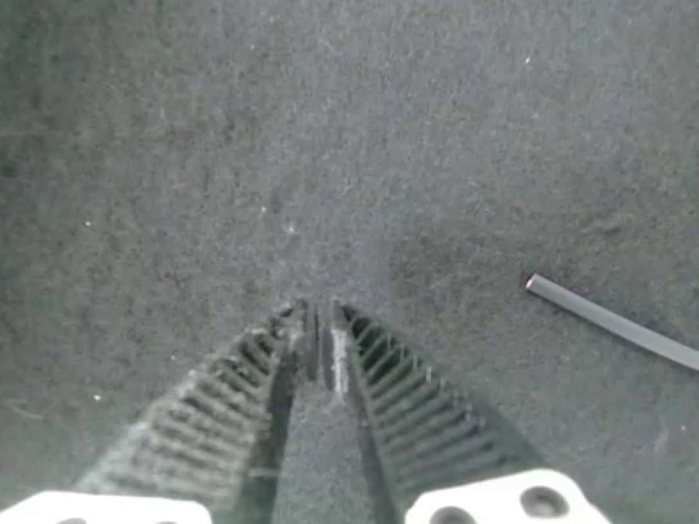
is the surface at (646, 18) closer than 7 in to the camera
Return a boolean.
True
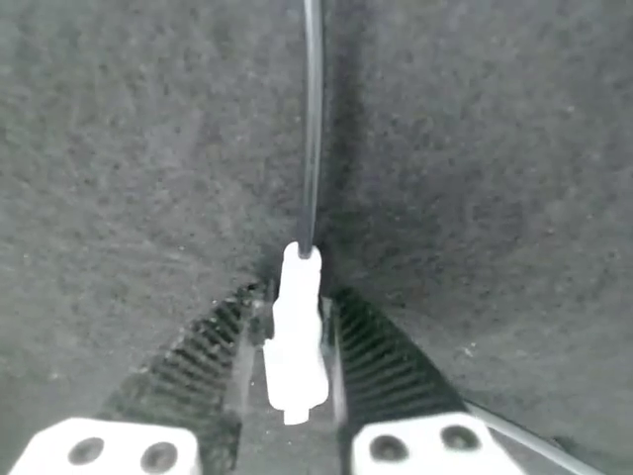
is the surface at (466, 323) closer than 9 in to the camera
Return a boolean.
True
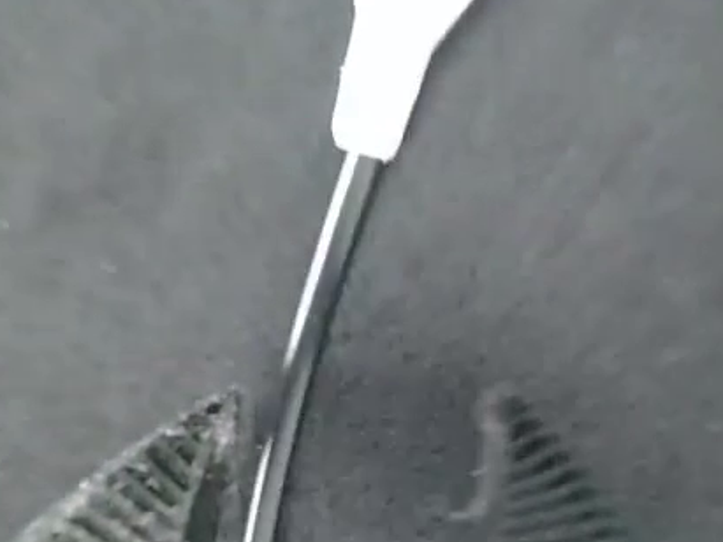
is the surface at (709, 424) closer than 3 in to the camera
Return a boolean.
False
